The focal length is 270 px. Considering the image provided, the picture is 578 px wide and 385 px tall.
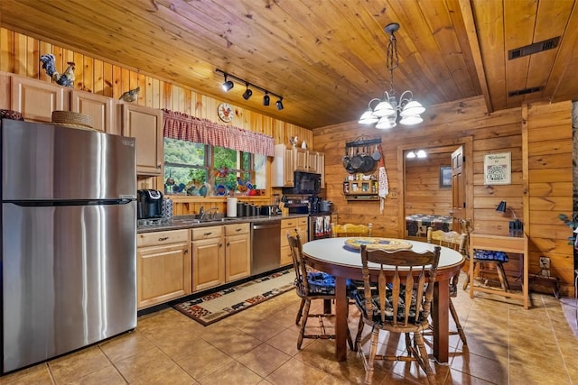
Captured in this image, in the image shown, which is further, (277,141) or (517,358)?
(277,141)

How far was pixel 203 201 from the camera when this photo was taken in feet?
12.5

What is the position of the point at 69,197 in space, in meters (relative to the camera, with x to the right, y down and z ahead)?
(-1.64, 0.03, 2.02)

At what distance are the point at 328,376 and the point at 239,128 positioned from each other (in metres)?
3.56

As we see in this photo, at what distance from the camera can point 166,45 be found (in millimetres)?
2660

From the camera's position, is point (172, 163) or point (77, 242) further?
point (172, 163)

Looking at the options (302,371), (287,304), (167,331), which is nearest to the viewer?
(302,371)

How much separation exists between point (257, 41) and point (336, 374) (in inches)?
111

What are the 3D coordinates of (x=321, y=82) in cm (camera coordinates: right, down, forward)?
(42, -143, 351)

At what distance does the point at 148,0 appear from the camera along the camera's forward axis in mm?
2039

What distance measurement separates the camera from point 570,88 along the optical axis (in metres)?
3.06

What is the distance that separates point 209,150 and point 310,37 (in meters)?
2.21

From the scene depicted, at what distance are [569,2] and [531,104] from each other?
2.24 metres

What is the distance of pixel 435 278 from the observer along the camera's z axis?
5.76ft

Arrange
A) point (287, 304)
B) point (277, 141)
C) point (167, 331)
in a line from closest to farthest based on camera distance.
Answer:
point (167, 331) → point (287, 304) → point (277, 141)

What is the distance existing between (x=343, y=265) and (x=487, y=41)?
81.4 inches

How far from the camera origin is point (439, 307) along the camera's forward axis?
191 centimetres

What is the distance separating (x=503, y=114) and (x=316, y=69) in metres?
2.73

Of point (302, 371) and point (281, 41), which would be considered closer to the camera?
point (302, 371)

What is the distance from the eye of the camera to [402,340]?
2.25 metres

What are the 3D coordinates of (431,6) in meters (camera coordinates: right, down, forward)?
(1.10, -1.43, 2.09)

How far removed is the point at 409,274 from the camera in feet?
5.43

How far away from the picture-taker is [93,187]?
2.14 metres
